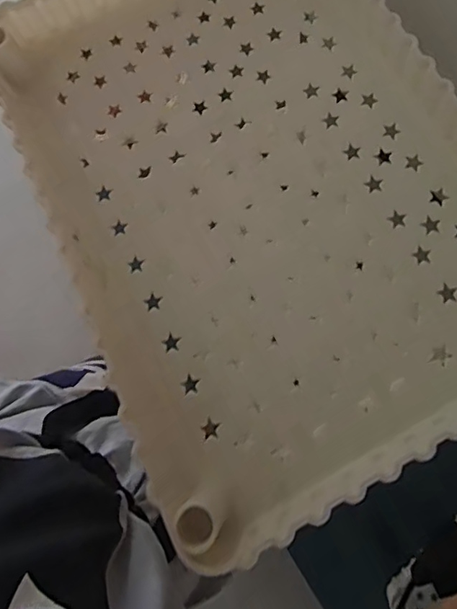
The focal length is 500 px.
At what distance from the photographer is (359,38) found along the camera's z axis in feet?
0.831

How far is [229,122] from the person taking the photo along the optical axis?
0.260 metres

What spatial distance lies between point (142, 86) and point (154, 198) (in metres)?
0.068

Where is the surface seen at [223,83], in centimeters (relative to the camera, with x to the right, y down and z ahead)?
(-0.3, -12.6, 26.3)

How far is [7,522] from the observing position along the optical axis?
14.73 inches

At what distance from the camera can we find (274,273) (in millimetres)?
245

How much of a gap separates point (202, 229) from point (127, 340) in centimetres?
6.5

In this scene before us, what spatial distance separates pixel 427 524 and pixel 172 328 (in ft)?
1.565

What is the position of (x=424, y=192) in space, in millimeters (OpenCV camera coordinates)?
(99, -58, 238)

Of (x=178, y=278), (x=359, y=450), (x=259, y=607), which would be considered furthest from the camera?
(x=259, y=607)

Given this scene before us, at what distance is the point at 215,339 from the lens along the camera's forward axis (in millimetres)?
245

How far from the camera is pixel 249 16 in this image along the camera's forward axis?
0.869 feet

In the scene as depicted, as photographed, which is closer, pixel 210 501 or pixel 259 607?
pixel 210 501

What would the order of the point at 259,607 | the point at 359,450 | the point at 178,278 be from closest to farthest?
1. the point at 359,450
2. the point at 178,278
3. the point at 259,607

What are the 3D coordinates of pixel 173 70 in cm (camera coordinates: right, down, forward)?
(-3.2, -13.5, 26.7)

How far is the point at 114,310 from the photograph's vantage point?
9.83 inches

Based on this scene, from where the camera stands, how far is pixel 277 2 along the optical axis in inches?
10.43

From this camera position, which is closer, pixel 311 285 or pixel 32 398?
pixel 311 285

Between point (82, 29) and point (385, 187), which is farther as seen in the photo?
point (82, 29)

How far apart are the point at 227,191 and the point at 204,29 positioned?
10.2 cm

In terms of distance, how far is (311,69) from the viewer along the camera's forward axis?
0.844ft

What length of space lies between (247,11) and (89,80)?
101mm

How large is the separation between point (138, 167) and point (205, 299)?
80 millimetres
